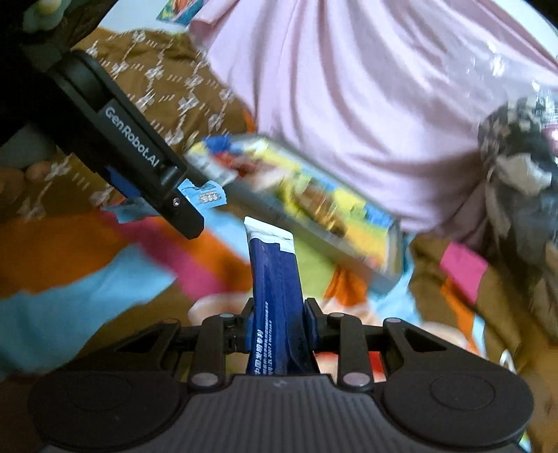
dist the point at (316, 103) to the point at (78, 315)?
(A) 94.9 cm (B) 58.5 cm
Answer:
B
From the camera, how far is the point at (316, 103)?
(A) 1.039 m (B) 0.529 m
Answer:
B
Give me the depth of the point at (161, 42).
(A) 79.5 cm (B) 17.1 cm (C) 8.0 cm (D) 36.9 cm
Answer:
D
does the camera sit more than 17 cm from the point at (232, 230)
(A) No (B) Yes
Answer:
B
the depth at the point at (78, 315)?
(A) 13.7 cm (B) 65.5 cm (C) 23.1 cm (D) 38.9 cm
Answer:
A
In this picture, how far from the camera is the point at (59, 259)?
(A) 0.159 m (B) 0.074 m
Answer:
A
